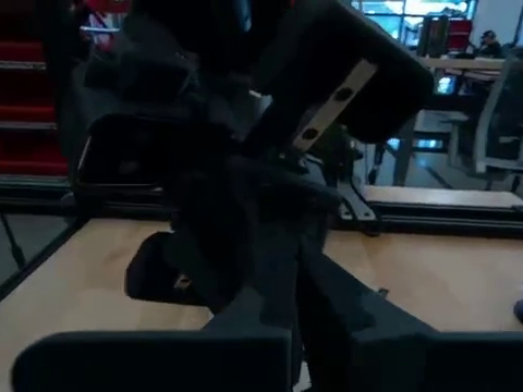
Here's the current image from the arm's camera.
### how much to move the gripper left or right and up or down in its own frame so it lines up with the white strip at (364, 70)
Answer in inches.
You'd move 1.0 inches right and 2.1 inches up.

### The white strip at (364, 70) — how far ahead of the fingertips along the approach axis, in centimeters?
Still 3.4 centimeters.

